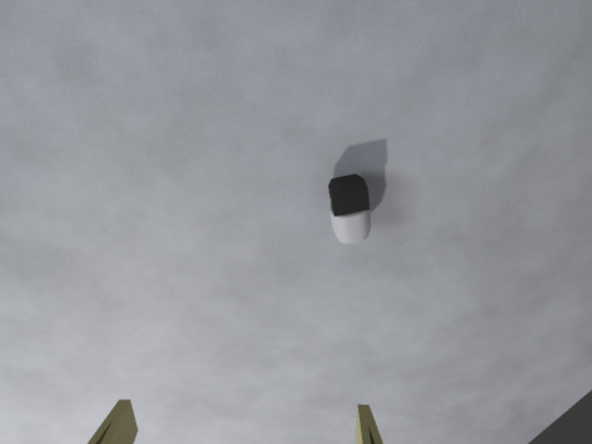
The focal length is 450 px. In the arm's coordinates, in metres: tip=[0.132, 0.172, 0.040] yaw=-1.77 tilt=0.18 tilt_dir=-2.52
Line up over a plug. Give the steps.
Plug: pixel (349, 208)
Going straight down, the gripper lands at: (240, 188)
Gap right in the image ≈ 0.052 m
Gap up in the image ≈ -0.006 m
Image right, in the arm's axes = (cos(yaw), sin(yaw)) = (cos(-1.77), sin(-1.77)) = (-0.198, -0.980)
Image up, in the arm's axes = (-sin(yaw), cos(yaw)) = (0.980, -0.198)
Move = gap right * image right + gap up * image up = 0.052 * (-0.198, -0.980) + (-0.006) * (0.980, -0.198) = (-0.016, -0.050) m
Goal = tip + move = (0.132, 0.172) + (-0.016, -0.050) = (0.116, 0.122) m
Length of the move = sqrt((-0.016)^2 + (-0.050)^2) = 0.052 m
Lined up before moving (within 0.02 m)? 0.052 >= 0.02, so no
